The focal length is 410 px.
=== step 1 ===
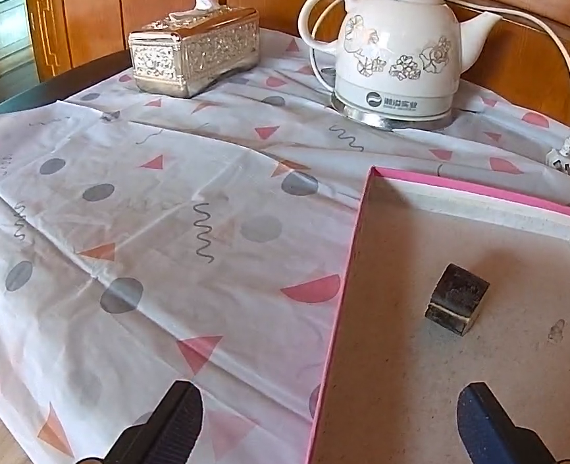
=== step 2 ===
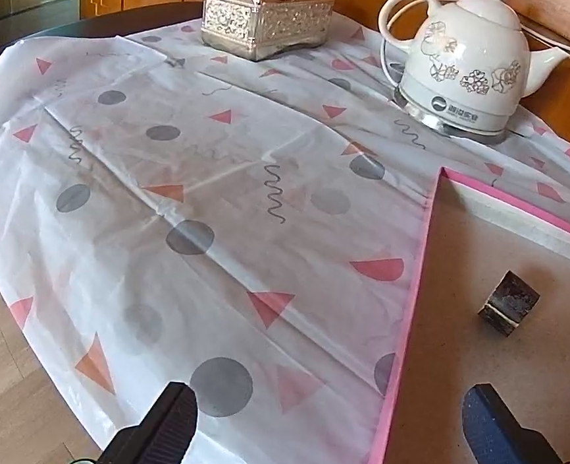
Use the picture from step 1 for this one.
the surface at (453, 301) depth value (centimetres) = 19.5
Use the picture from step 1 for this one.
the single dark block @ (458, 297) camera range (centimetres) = 19.5
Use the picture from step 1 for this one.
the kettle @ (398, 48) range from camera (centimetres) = 37.8
